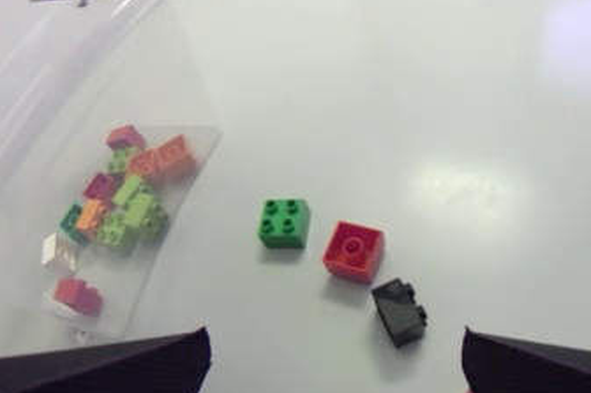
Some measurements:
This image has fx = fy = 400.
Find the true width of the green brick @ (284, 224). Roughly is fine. ~0.04 m.
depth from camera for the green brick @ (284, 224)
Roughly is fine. ~0.28 m.
